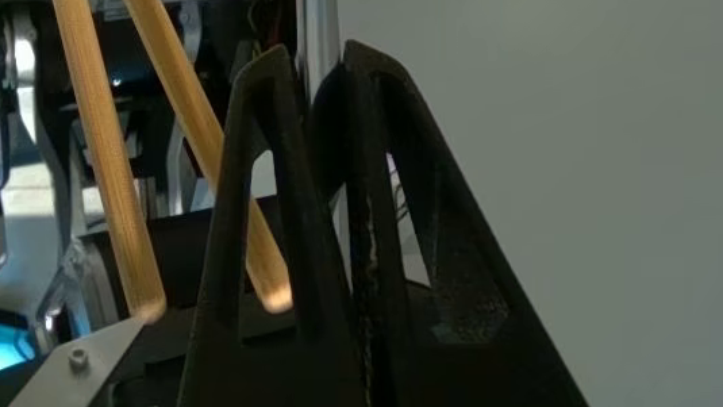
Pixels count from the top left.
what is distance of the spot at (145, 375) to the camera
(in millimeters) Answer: ~444 millimeters
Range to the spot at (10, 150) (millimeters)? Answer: ~819 millimeters
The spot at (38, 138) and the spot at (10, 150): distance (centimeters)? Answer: ~8.8 centimeters
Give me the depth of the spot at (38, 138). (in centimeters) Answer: ~75.0 centimeters
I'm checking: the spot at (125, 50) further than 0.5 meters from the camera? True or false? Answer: true
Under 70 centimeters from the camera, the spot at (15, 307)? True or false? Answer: false
